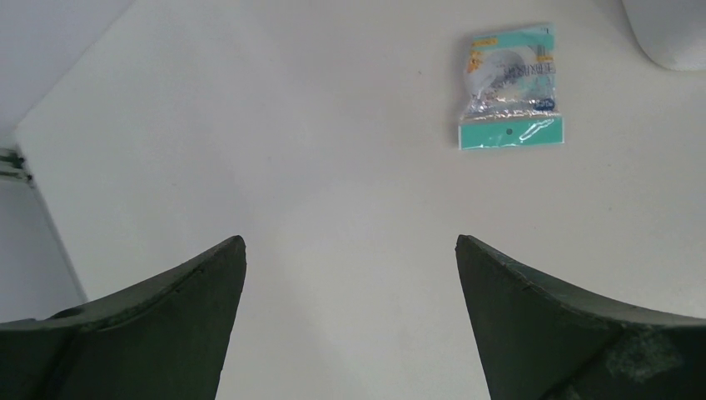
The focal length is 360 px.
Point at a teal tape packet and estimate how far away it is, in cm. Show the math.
Location: (510, 117)
Opposite edges: (503, 31), (512, 146)
Apparent size = √((512 - 503)² + (146 - 31)²) = 115 px
True size ≈ 9.0 cm
Distance = focal length · true size / apparent size = 360 · 9.0 / 115 = 28.2 cm
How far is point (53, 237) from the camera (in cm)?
48.1
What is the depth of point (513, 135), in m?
0.281
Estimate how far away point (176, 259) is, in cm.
37.9
